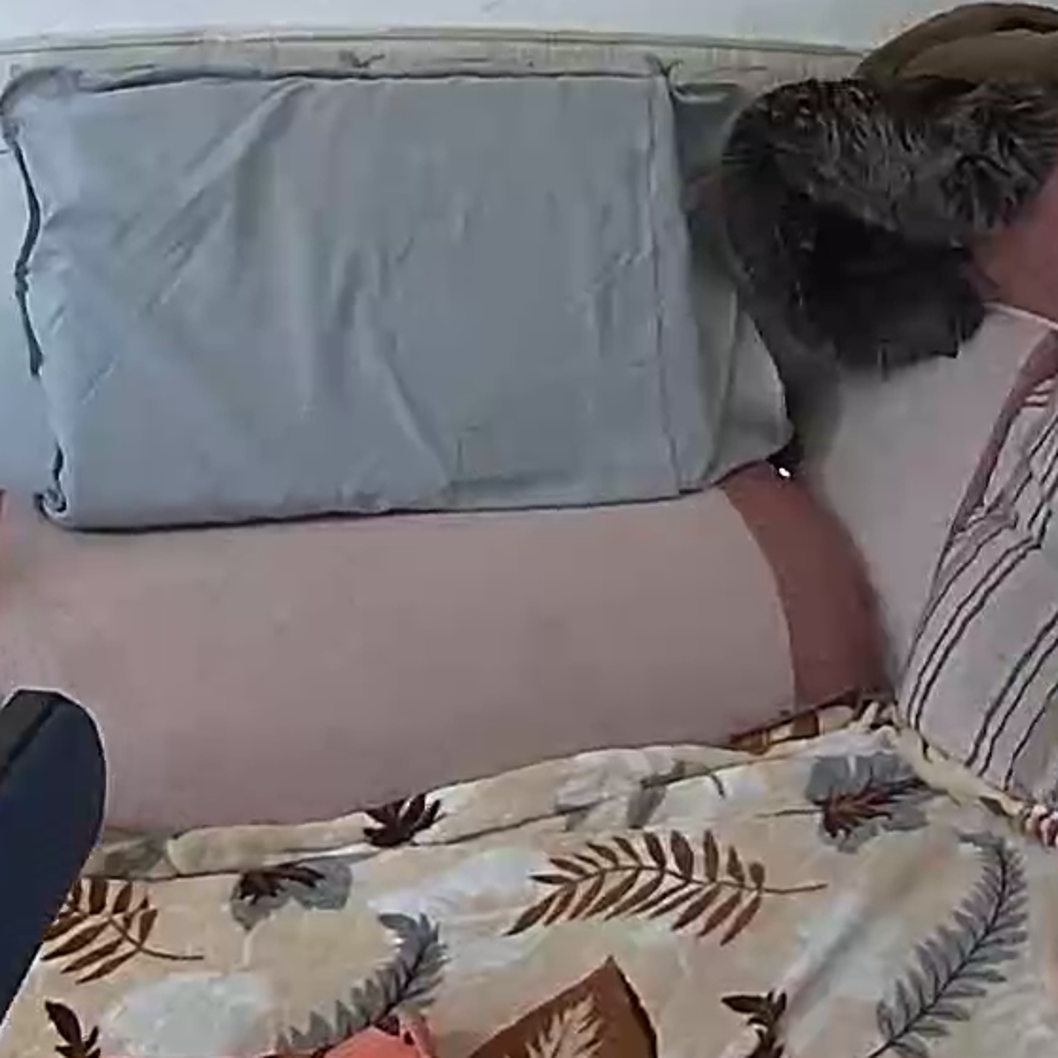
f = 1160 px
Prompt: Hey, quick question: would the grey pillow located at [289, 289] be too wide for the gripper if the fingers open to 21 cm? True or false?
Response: True.

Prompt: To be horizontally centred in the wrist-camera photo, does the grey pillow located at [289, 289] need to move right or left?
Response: Right.

